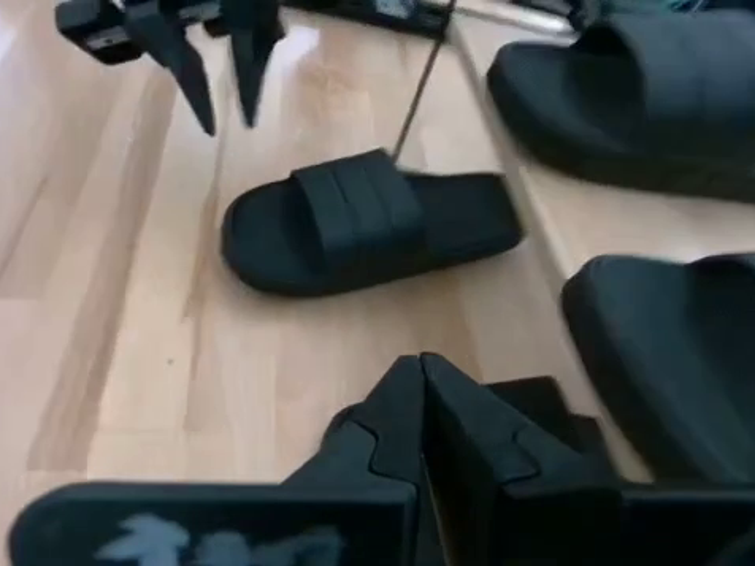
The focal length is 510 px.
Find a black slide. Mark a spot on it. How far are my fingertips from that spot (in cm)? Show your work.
Where the fingertips would meet: pixel (417, 374), depth ≈ 10.9 cm
Black slide: pixel (337, 230), depth ≈ 33.3 cm
Forward = object depth − fingertip depth = 33.3 − 10.9 = 22.4 cm
Right of the fingertips ≈ -3.0 cm
Down from the fingertips ≈ -5.5 cm
Straight-line distance = √(forward² + right² + down²) = √(22.4² + (-3.0)² + (-5.5)²) = 23.3 cm
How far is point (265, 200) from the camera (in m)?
0.364
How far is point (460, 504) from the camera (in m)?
0.074
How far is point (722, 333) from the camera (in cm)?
17.3
